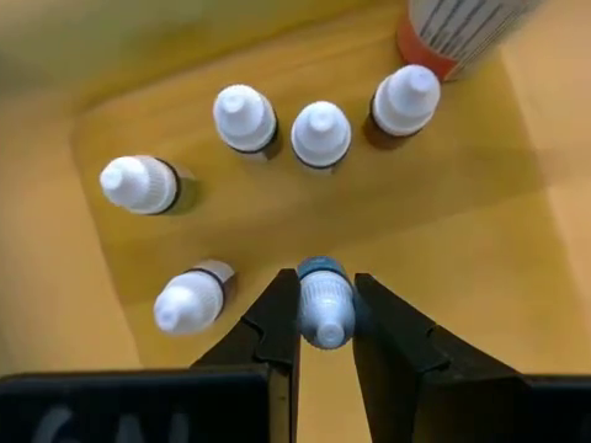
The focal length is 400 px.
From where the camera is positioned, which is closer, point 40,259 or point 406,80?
point 406,80

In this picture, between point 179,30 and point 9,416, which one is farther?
point 179,30

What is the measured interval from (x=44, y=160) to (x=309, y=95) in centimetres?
10.7

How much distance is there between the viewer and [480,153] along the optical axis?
0.483 feet

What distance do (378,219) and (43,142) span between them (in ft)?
0.439

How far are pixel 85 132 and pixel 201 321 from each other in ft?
0.309

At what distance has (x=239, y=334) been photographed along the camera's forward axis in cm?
7.0

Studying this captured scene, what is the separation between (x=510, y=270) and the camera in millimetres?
147

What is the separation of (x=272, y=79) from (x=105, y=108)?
6.6cm

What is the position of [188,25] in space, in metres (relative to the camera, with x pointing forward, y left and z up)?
(0.131, 0.035, 0.064)

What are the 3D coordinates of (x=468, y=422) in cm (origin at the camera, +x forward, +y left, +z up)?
(4.9, -2.2, -2.5)

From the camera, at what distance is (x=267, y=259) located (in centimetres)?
15.3

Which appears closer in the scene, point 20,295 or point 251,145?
point 251,145

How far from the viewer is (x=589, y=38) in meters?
0.144

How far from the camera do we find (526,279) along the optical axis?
5.76 inches

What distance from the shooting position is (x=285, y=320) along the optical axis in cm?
7.6

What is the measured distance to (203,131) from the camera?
15.4 centimetres
